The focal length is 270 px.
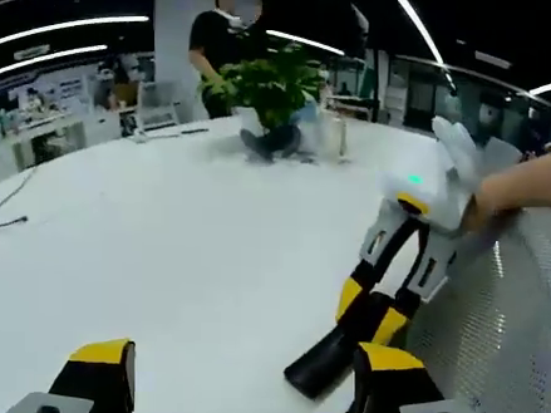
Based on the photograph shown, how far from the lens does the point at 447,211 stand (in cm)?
17.0

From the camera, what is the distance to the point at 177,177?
0.59 m

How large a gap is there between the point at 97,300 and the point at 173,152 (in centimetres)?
60.5

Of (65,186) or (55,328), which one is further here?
(65,186)

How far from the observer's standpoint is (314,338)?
239 mm

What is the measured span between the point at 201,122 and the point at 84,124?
5.065ft

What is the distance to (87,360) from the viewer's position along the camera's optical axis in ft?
0.23

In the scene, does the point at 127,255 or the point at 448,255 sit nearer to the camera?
the point at 448,255

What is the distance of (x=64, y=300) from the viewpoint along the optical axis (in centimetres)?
23.5

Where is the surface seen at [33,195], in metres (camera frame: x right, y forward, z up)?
(-0.639, 0.487, 0.037)

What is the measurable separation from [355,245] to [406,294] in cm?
17.6

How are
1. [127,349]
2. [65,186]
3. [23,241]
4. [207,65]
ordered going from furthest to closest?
[207,65]
[65,186]
[23,241]
[127,349]

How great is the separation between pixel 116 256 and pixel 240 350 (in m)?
0.23

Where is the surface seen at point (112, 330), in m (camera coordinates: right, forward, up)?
(-0.168, 0.217, -0.130)

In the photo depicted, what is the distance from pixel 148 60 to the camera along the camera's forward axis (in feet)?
13.81

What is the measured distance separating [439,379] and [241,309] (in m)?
0.22

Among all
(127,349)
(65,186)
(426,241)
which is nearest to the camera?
(127,349)

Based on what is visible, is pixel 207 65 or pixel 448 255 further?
pixel 207 65

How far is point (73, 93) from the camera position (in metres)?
3.52

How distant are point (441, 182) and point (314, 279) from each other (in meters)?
0.20

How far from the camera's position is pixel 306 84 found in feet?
2.33

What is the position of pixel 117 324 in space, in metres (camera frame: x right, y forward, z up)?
(-0.166, 0.226, -0.126)

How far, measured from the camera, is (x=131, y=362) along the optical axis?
0.279 ft
